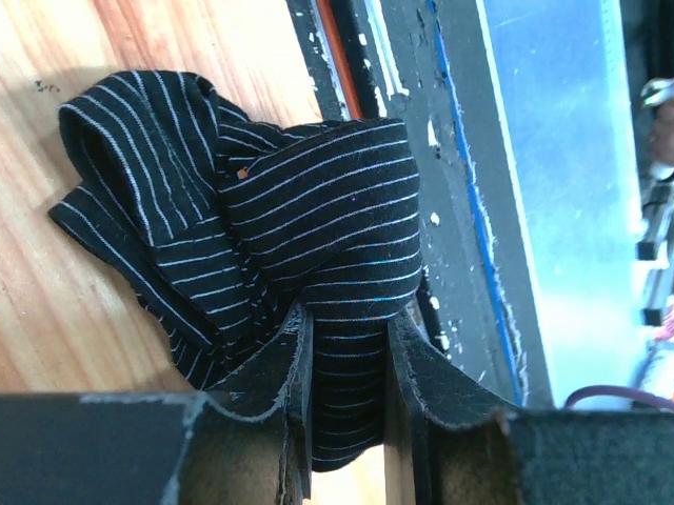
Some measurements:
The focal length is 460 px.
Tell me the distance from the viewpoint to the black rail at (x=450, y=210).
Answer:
24.4 centimeters
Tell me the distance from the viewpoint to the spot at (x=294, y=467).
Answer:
7.0 centimeters
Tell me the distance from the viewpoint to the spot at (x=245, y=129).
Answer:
13.0 centimeters
